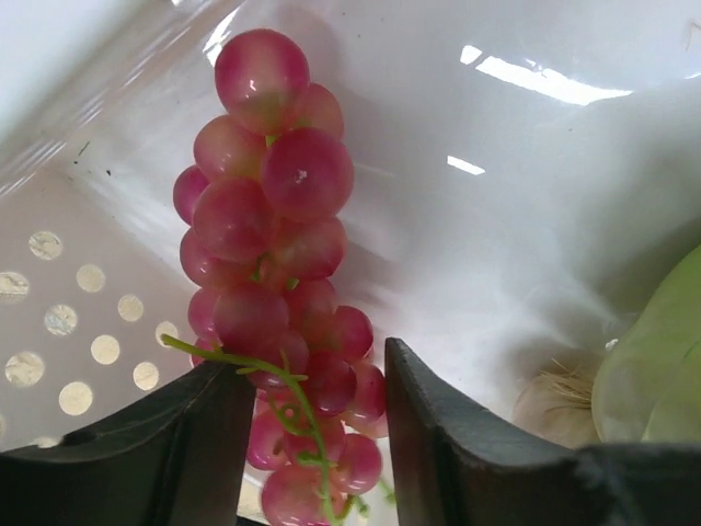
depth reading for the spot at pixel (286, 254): 4.3 inches.
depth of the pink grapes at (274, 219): 4.1 inches.
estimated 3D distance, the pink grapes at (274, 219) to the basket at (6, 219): 3.0 inches.
